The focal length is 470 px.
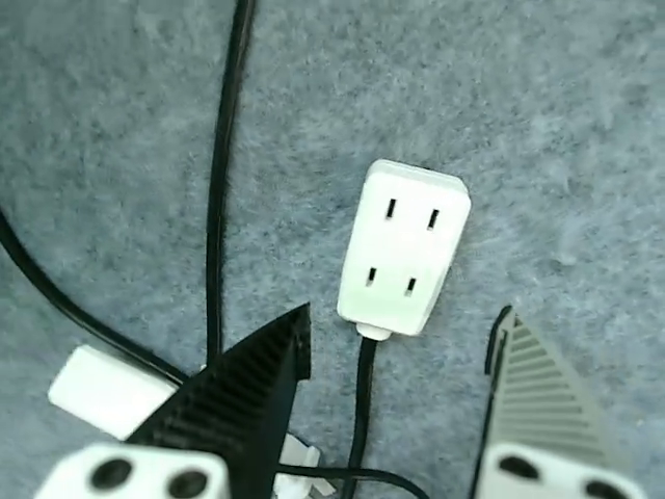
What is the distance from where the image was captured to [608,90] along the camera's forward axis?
126 millimetres

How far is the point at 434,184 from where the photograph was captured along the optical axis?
0.415ft

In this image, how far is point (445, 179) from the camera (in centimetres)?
13.2

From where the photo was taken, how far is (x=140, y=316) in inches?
6.69

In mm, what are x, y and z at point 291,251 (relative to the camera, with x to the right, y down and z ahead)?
(-11, 2, 153)

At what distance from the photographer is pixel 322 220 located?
0.15 meters

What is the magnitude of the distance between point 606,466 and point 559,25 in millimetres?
105

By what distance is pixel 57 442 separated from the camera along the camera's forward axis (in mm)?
198

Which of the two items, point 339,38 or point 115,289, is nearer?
point 339,38

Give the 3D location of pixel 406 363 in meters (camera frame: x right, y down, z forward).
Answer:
(0.028, 0.040, 0.160)

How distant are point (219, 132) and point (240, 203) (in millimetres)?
22

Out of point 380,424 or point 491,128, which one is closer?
point 491,128

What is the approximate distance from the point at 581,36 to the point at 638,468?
0.14 meters

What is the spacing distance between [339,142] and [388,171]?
0.02 meters

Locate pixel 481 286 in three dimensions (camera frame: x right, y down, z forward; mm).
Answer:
(49, 13, 147)

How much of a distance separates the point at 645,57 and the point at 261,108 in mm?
104

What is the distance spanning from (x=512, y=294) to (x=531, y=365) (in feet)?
0.16

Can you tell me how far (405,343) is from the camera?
158 millimetres

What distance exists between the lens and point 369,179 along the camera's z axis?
129 millimetres

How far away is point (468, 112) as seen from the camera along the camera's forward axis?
5.19 inches

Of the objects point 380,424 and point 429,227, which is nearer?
point 429,227
